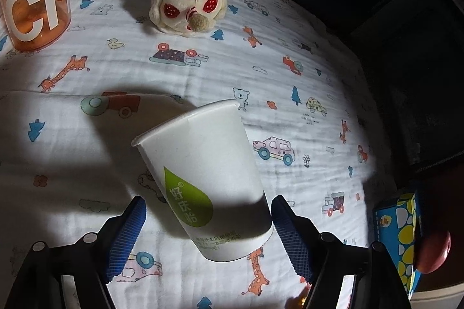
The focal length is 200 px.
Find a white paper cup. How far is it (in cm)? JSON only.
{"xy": [208, 182], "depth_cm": 8.8}
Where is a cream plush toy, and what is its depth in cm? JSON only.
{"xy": [189, 6], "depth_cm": 14.4}
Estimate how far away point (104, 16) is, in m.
0.166
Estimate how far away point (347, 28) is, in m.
0.404
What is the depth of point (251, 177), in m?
0.098
